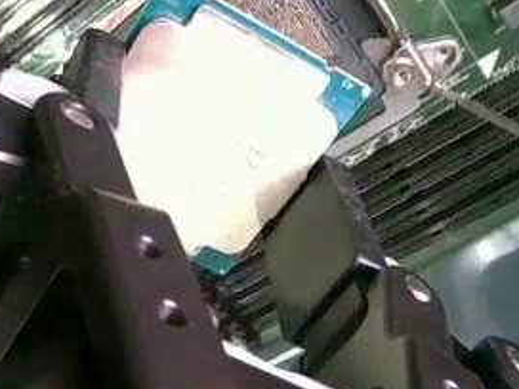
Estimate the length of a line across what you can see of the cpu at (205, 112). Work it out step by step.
Real span: about 4.3 cm
Edges: (127, 51), (298, 185)
Span in the image = sqrt((298 - 127)^2 + (185 - 51)^2) = 217 px
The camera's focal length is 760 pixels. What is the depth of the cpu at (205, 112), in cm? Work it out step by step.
Distance = focal length * real span / span in the image = 760 * 4.3 / 217 = 15.1 cm
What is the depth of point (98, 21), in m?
0.209
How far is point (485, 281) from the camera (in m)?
0.233
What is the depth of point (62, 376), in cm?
7.3
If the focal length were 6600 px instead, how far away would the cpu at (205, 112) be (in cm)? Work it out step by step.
Distance = focal length * real span / span in the image = 6600 * 4.3 / 217 = 130.8 cm
